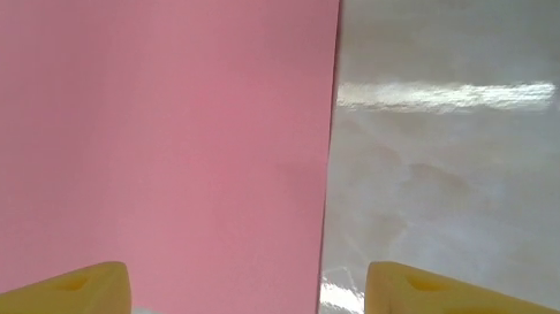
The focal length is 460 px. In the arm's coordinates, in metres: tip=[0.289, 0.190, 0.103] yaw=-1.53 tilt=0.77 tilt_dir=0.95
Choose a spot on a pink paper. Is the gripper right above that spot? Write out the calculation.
Pink paper: at (149, 91)
Going straight down, the gripper lands at: (394, 208)
Offset right in the picture: about -0.129 m
Offset up in the picture: about 0.045 m
Picture right, in the arm's axes = (cos(yaw), sin(yaw)) = (cos(-1.53), sin(-1.53)) = (0.041, -0.999)
Picture up, in the arm's axes = (-sin(yaw), cos(yaw)) = (0.999, 0.041)
Move = offset right * picture right + offset up * picture up = -0.129 * (0.041, -0.999) + 0.045 * (0.999, 0.041) = (0.040, 0.131) m
Goal = tip + move = (0.289, 0.190) + (0.040, 0.131) = (0.329, 0.321) m
Distance to move = sqrt(0.040^2 + 0.131^2) = 0.137 m
Lined up (within 0.02 m)? 0.137 >= 0.02, so no
